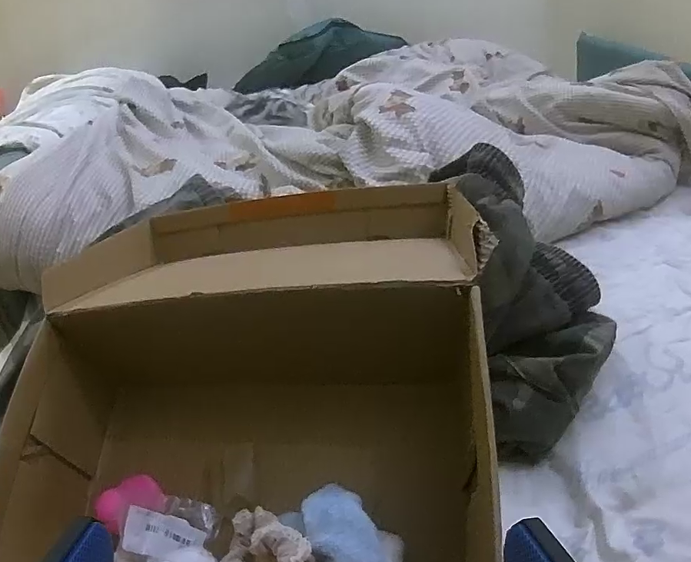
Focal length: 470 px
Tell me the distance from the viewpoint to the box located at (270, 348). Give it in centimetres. 30.0 cm.
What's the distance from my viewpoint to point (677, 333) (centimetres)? Close to 38.3 cm.
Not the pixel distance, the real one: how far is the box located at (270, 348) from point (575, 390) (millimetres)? Roughly 210 mm.
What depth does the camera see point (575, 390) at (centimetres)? Roughly 29.5 cm from the viewpoint.
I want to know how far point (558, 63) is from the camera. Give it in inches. The camera is 62.0 in from point (558, 63).
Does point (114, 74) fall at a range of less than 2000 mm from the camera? Yes
